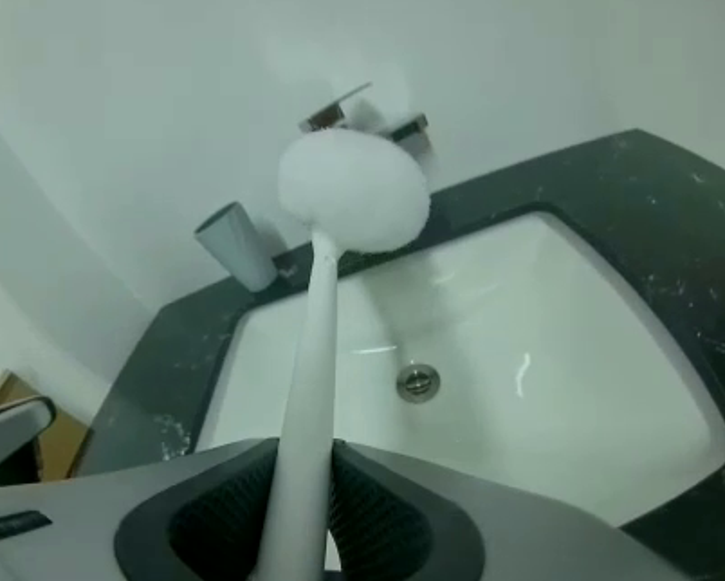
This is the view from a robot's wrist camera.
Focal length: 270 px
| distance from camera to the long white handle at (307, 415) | 100mm. |
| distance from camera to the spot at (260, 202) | 417mm. |
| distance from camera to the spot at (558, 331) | 221mm. |
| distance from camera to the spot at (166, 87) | 278mm. |
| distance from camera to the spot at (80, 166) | 313mm. |
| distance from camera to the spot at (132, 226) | 406mm. |
